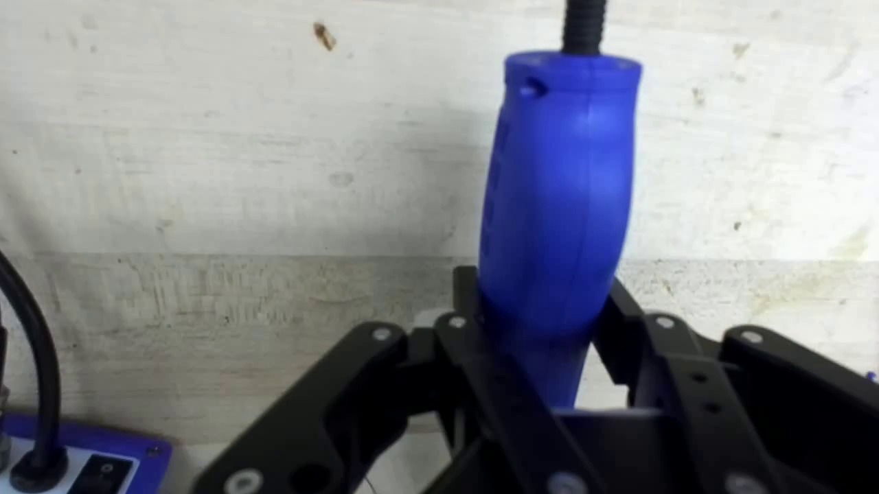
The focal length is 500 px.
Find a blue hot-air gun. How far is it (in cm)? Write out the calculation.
Pixel: (563, 155)
Endpoints: (486, 189), (629, 210)
Span in pixels = sqrt((629 - 486)^2 + (210 - 189)^2) = 145 px
Physical span ≈ 3.6 cm
Distance = focal length * physical span / span in pixels = 500 * 3.6 / 145 = 12.4 cm
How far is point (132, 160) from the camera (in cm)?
17.4
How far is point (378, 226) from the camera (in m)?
0.20
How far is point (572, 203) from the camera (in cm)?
11.9
